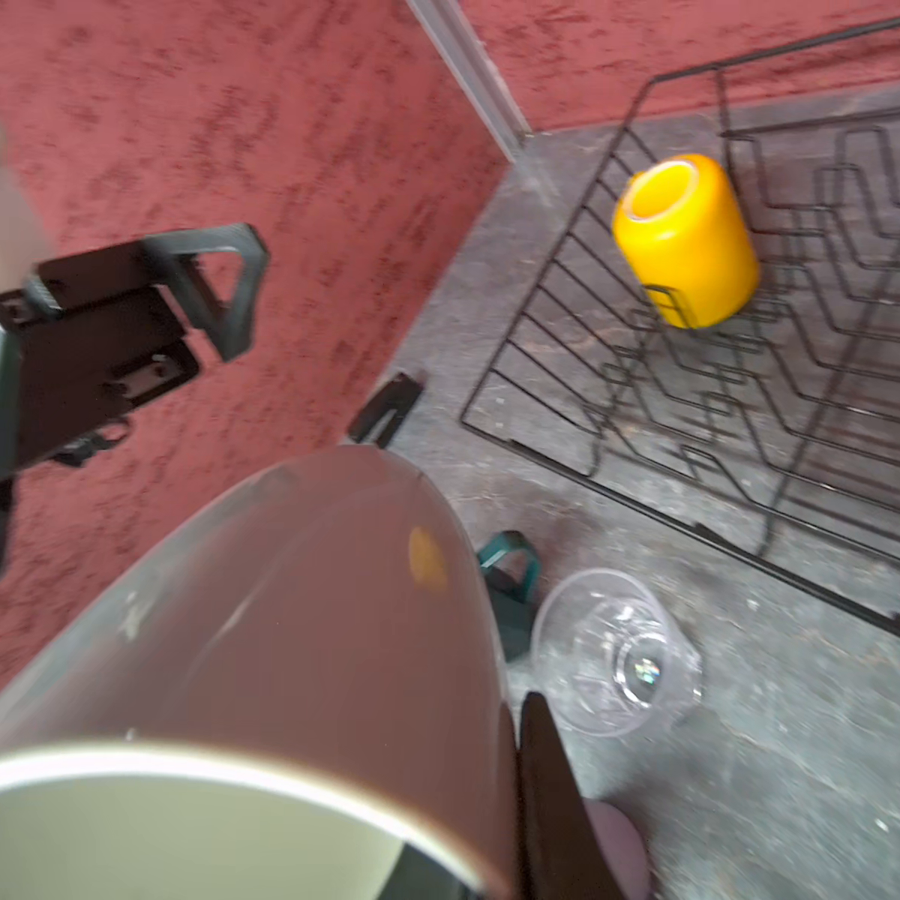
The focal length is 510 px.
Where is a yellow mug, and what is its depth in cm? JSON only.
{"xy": [682, 235], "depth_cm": 34.3}
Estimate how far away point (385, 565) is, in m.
0.079
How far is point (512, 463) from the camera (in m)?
0.502
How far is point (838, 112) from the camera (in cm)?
44.7
